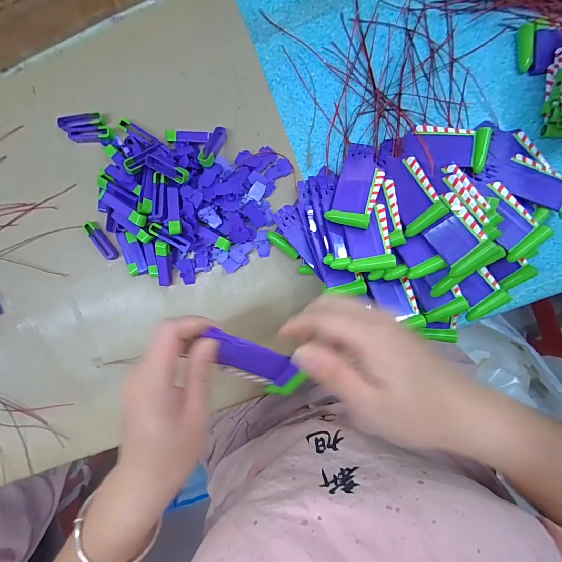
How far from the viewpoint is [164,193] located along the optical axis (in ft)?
0.990

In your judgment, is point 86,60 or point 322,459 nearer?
point 322,459

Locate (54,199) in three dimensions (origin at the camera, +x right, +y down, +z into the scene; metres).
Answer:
(-0.238, -0.086, 0.336)

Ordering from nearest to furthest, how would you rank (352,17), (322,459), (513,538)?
(513,538), (322,459), (352,17)

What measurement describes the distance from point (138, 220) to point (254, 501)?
256mm

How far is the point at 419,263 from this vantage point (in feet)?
0.883

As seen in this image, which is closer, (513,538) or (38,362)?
(513,538)

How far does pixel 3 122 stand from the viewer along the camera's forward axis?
33.4cm

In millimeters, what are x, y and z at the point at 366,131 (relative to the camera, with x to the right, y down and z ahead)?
(82, -143, 305)

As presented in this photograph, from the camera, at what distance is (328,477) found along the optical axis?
0.781 feet

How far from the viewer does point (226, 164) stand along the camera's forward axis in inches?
12.13

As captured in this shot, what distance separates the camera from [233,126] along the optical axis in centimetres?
31.6

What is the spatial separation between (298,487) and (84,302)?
0.921ft

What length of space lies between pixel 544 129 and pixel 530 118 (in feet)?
0.051

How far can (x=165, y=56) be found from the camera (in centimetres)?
31.5

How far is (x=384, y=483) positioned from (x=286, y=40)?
0.386 m

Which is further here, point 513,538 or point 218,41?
point 218,41

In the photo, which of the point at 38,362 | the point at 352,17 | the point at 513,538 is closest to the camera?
the point at 513,538

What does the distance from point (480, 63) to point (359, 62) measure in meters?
0.109

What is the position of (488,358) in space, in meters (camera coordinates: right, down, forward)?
(0.452, 0.168, 0.694)

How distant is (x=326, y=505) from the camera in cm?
21.2

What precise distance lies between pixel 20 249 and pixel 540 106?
53.2 cm

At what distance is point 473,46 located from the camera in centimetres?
29.2
